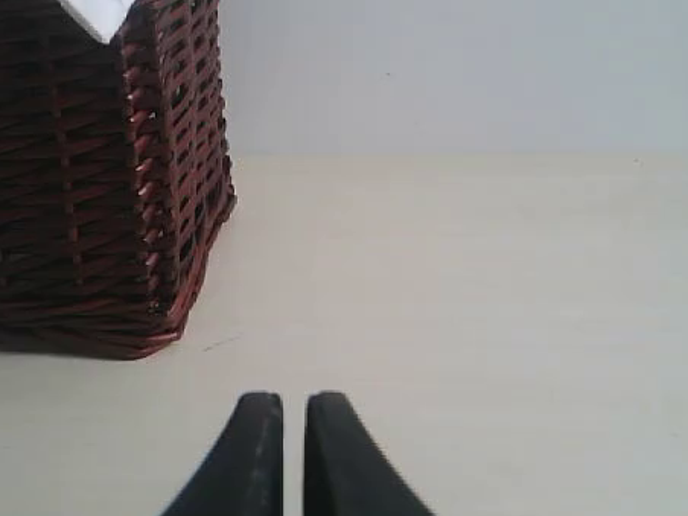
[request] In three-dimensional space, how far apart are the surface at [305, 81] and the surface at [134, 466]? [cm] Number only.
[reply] 41.3
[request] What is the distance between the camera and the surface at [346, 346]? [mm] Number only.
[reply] 458
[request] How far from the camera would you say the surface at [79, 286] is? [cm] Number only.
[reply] 42.1
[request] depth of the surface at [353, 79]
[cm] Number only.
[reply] 68.0
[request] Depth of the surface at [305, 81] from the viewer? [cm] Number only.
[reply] 67.9
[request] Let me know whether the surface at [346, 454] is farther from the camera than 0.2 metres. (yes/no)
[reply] No.
